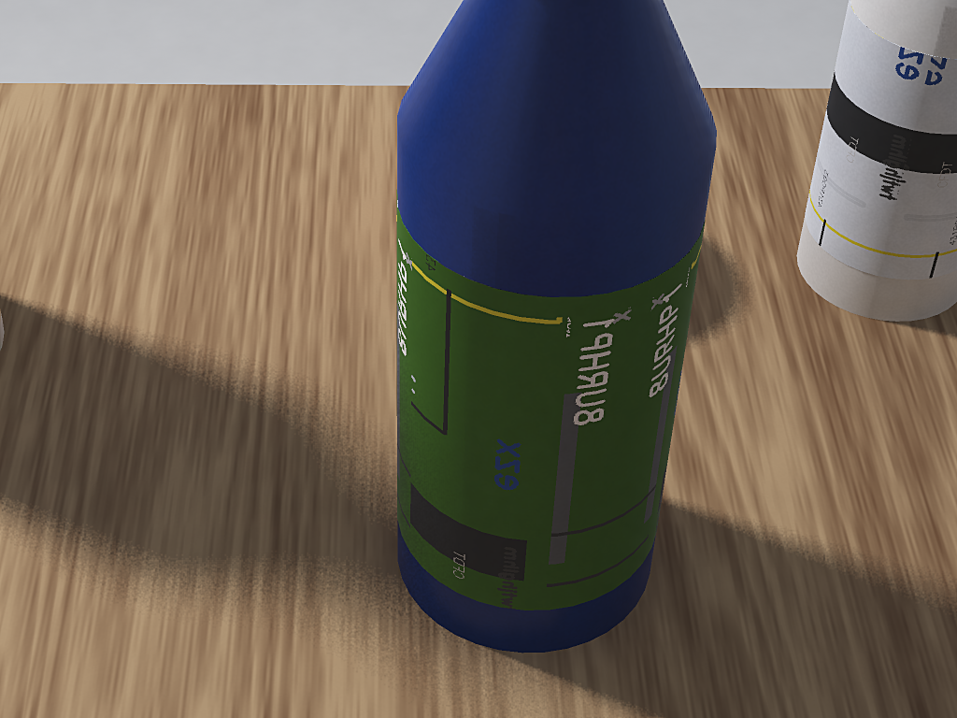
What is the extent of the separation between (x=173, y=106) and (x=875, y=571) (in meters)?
0.265

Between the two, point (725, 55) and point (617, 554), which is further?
point (725, 55)

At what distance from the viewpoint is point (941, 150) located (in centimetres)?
42.4

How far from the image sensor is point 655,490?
1.184 ft

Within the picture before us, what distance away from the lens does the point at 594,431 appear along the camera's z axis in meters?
0.330

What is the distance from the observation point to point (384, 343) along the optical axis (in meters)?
0.449

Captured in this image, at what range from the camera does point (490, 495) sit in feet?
1.122

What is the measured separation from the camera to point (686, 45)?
1.989 meters

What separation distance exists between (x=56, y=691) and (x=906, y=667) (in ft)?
0.614

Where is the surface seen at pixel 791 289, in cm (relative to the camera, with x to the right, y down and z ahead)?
(8.8, -2.0, 47.1)

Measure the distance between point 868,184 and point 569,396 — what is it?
0.500 ft

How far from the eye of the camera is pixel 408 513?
36.8 cm

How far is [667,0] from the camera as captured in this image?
2.064 metres

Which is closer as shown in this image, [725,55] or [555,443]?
[555,443]

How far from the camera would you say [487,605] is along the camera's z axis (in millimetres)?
366

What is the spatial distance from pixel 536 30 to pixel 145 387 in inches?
7.41

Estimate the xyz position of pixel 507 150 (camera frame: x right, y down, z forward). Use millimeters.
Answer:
(5, -36, 291)

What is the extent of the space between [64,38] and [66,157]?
5.006ft

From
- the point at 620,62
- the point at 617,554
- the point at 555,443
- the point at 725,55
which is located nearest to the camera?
the point at 620,62

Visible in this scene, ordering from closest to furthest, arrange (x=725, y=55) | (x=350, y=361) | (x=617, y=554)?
(x=617, y=554), (x=350, y=361), (x=725, y=55)

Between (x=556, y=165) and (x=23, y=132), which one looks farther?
(x=23, y=132)

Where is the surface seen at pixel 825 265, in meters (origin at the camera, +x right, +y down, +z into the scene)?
(0.096, -0.026, 0.462)

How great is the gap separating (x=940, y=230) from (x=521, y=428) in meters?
0.168
